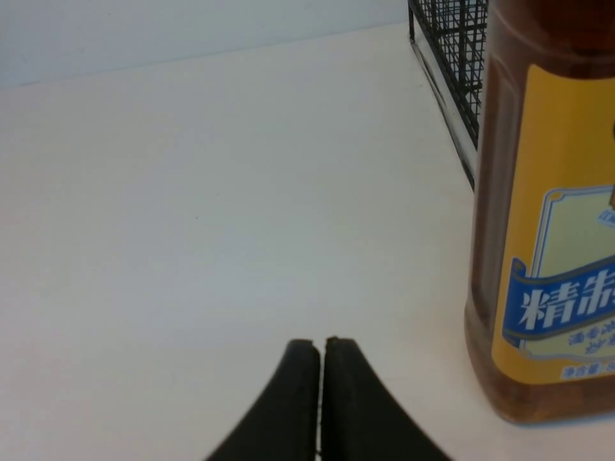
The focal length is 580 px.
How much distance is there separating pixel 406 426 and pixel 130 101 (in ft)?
1.55

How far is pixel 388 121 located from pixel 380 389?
1.179 feet

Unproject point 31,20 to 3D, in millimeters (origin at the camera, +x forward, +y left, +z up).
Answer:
(524, 247, 188)

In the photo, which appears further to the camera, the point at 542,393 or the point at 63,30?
the point at 63,30

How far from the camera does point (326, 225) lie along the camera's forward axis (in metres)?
0.35

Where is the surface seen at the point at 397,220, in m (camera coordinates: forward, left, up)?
(0.350, -0.054, 0.006)

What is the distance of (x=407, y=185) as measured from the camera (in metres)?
0.37

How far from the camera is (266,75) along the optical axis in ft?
1.67

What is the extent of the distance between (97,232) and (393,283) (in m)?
0.20

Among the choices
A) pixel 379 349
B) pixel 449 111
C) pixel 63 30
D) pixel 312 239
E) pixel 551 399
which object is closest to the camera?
pixel 551 399

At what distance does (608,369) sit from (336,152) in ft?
0.79

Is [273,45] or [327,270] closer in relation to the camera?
[327,270]

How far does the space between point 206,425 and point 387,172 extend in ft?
0.67

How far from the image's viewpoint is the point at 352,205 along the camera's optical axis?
36.6 cm

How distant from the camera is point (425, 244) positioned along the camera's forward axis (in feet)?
1.09

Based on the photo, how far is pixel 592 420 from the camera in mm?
243

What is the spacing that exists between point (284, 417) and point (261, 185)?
0.32 m

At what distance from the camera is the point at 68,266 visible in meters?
0.35

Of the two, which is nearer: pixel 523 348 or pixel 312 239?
pixel 523 348

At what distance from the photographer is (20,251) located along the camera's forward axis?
1.214 ft

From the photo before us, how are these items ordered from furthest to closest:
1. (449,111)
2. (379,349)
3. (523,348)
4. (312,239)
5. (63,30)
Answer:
1. (63,30)
2. (449,111)
3. (312,239)
4. (379,349)
5. (523,348)

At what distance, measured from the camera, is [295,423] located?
82mm

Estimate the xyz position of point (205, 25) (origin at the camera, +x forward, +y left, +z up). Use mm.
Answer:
(541, 94, 191)
